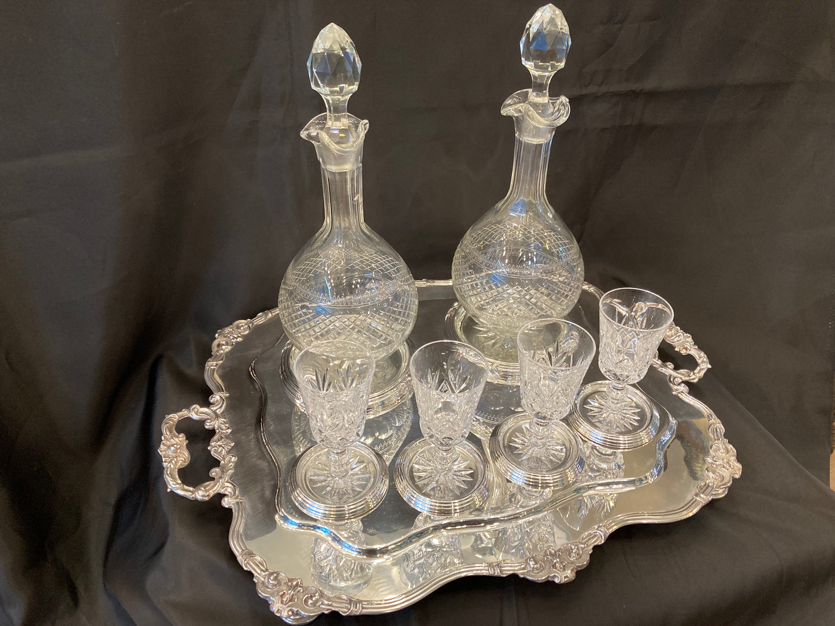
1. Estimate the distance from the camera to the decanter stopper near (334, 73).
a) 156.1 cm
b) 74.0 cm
b) 74.0 cm
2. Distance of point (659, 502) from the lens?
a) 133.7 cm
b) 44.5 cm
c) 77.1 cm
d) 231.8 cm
c) 77.1 cm
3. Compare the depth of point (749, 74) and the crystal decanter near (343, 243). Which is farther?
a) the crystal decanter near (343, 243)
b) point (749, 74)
b) point (749, 74)
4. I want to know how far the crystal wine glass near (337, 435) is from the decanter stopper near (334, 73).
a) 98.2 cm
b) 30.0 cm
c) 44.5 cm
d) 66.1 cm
b) 30.0 cm
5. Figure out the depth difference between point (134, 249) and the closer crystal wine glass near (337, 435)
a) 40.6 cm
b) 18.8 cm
b) 18.8 cm
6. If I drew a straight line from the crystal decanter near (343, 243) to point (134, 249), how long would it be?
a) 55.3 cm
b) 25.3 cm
b) 25.3 cm
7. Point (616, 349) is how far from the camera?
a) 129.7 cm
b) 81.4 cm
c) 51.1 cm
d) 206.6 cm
b) 81.4 cm
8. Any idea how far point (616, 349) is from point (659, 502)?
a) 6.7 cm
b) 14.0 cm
b) 14.0 cm
